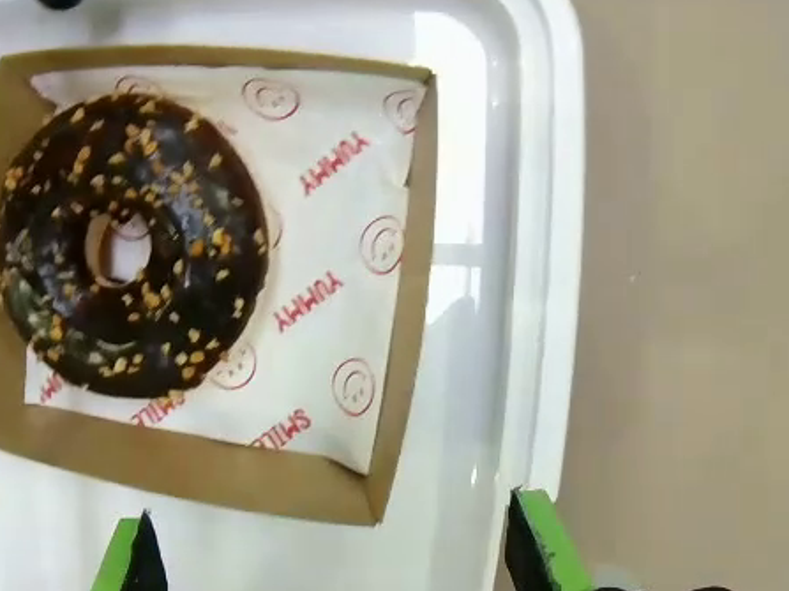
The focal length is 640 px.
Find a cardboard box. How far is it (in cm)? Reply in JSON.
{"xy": [283, 482], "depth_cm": 19.4}
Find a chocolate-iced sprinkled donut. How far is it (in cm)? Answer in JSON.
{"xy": [117, 156], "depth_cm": 16.9}
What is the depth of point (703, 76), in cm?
18.4
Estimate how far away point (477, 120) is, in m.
0.18
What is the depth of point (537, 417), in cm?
17.7
